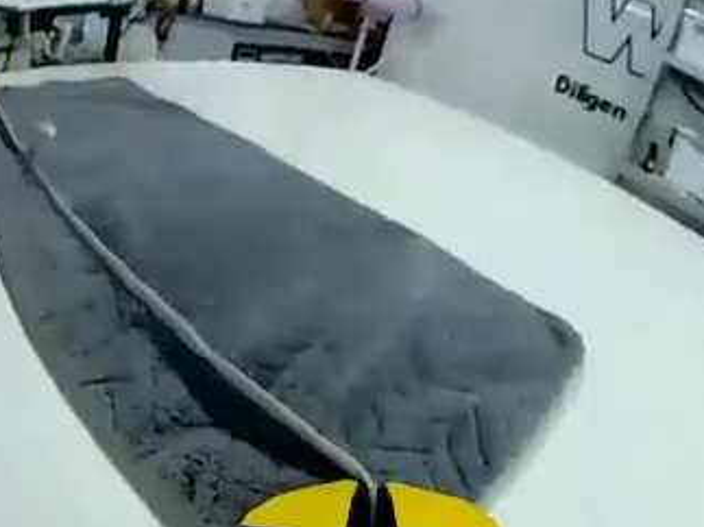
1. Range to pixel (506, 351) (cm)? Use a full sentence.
In this image, the depth of pixel (506, 351) is roughly 25.3 centimeters.
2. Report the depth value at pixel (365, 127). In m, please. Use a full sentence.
In camera coordinates, pixel (365, 127) has a depth of 0.658 meters.
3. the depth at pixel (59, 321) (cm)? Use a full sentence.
Pixel (59, 321) appears at a camera distance of 18.8 centimeters.
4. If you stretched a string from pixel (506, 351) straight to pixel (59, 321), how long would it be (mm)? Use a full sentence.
distance from pixel (506, 351) to pixel (59, 321) is roughly 239 millimeters
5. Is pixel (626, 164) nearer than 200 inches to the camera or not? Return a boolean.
True
